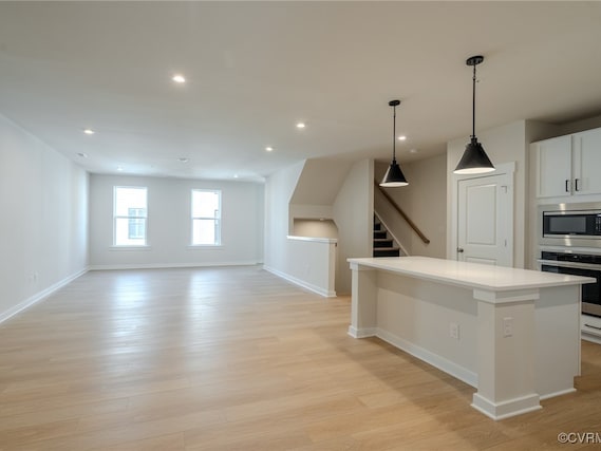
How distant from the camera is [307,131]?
4490 mm

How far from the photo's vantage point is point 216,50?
2347mm

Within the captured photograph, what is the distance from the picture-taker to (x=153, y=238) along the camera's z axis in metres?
8.74

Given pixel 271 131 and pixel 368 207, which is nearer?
pixel 271 131

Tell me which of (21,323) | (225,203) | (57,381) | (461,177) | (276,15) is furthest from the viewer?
(225,203)

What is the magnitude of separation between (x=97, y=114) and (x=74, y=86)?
0.84 meters

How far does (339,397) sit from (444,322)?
3.85ft

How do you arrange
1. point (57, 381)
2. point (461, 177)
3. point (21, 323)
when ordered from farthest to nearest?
point (461, 177) > point (21, 323) > point (57, 381)

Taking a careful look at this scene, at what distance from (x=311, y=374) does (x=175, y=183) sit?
771 centimetres

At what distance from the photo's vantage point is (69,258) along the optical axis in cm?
646

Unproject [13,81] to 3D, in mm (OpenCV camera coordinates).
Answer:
(-2693, -1345, 2800)

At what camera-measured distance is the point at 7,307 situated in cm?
395

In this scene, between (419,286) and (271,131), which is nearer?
(419,286)

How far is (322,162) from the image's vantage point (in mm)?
6435

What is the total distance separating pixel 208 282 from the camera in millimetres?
6701

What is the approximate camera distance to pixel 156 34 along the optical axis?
213 centimetres

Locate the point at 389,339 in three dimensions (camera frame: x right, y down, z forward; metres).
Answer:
(0.95, 1.24, 3.43)

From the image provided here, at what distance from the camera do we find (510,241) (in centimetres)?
421

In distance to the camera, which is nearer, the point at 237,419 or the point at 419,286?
the point at 237,419

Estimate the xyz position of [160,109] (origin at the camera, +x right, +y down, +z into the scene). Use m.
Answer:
(-1.63, -1.35, 3.55)

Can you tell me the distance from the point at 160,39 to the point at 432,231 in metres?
5.95

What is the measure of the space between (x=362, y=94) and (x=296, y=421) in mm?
2945

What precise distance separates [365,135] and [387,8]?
9.25 feet
